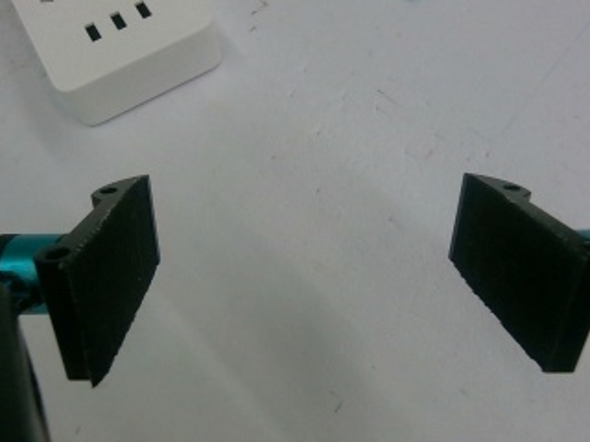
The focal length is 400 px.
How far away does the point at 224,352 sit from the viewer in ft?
0.571

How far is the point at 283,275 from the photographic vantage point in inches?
7.36

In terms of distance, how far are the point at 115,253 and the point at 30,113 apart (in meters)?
0.174

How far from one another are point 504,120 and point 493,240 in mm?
150

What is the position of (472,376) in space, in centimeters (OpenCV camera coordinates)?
(7.6, 6.7, 17.6)

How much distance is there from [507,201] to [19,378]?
0.321 ft

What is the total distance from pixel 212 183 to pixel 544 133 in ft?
0.582

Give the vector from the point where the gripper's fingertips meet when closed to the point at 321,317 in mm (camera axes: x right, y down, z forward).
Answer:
(10, 35, 68)

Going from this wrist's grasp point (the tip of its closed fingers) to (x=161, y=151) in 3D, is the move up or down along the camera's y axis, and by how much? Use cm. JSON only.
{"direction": "up", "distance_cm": 4.5}

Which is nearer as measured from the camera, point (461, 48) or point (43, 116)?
point (43, 116)

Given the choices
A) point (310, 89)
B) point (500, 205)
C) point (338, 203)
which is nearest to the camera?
point (500, 205)

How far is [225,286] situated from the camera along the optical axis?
0.184m

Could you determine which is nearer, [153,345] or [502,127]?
[153,345]

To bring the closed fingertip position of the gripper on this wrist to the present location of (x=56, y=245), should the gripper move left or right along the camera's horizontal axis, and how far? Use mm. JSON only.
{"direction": "left", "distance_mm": 48}

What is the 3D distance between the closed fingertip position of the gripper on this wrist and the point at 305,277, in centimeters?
7.6

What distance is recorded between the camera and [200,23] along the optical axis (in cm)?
19.8

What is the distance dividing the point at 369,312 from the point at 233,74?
14.7cm

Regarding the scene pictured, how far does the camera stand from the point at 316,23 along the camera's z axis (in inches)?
9.40

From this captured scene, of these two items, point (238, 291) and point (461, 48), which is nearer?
point (238, 291)

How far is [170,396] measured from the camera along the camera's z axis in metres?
0.167

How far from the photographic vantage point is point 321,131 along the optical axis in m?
0.214

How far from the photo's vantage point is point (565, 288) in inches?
3.10

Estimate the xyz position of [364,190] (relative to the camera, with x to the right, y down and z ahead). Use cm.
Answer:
(3.4, -1.5, 20.3)

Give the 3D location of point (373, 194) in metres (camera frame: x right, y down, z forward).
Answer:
(0.039, -0.013, 0.203)

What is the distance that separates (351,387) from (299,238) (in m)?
0.070

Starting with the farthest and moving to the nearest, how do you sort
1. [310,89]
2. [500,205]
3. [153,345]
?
1. [310,89]
2. [153,345]
3. [500,205]

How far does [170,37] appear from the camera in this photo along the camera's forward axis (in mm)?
194
